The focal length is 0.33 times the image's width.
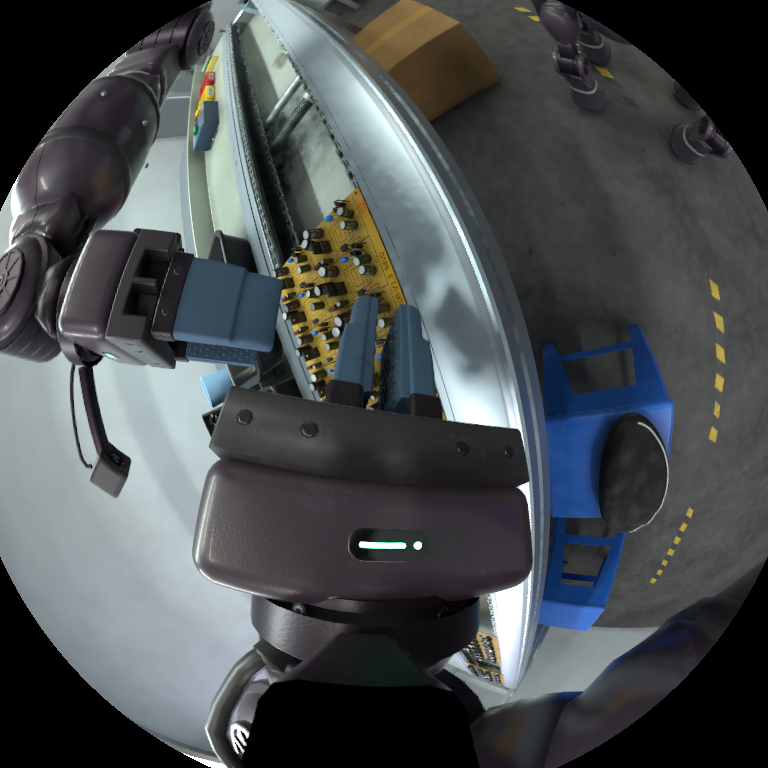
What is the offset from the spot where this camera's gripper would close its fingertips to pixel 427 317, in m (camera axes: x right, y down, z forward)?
(0.029, -0.013, 0.023)

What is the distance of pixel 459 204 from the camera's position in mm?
119

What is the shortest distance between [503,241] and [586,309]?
13.82 inches

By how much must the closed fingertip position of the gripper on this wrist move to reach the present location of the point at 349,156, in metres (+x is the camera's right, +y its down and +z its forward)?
(-0.023, -0.138, 0.004)

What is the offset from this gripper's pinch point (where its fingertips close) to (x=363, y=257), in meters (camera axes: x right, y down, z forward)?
(-0.012, -0.056, 0.026)

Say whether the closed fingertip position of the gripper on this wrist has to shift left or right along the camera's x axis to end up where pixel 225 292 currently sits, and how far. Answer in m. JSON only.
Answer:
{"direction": "left", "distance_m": 0.072}

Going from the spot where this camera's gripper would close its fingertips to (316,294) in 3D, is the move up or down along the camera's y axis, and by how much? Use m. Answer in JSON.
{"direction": "up", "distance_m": 0.043}

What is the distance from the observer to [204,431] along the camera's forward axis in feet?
2.81

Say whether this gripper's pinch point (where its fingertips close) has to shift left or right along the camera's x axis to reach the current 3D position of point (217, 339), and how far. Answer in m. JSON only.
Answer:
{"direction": "left", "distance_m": 0.072}

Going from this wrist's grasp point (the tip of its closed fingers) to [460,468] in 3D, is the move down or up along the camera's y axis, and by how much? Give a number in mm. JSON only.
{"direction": "down", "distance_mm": 52}

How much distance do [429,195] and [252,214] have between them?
0.831ft

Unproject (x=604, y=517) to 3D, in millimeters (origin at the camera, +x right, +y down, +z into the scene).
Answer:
(437, 264, 317)

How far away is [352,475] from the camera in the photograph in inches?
2.29

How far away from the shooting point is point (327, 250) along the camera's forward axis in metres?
0.18

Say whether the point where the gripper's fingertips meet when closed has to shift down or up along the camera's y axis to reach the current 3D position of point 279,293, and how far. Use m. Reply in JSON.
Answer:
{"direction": "up", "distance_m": 0.018}

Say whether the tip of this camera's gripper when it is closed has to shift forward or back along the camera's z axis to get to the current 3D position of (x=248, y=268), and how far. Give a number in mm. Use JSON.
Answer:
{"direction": "forward", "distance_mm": 142}

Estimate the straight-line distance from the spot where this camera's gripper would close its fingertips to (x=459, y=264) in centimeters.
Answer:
5.7

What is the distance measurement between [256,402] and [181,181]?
1499 mm

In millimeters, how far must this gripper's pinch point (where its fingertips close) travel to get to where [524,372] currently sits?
105

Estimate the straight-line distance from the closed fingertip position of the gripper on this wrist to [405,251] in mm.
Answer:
57
